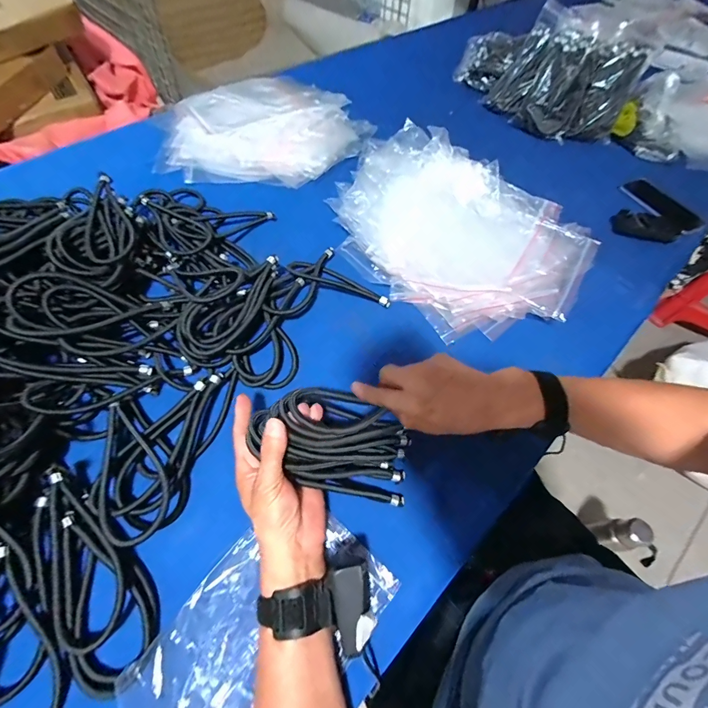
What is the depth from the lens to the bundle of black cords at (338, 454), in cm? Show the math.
Edges: (250, 422), (404, 456)
Actual size parallel to the image plane ≈ 17.4 cm
Size in the image = √((404 - 250)² + (456 - 422)²) = 158 px
Focal length ≈ 360 px
Distance = focal length × actual size / size in the image = 360 × 17.4 / 158 = 39.6 cm
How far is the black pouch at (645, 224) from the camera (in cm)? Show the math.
Edges: (609, 219), (681, 233)
Actual size parallel to the image plane ≈ 13.8 cm
Size in the image = √((681 - 609)² + (233 - 219)²) = 73 px
Distance = focal length × actual size / size in the image = 360 × 13.8 / 73 = 68.1 cm
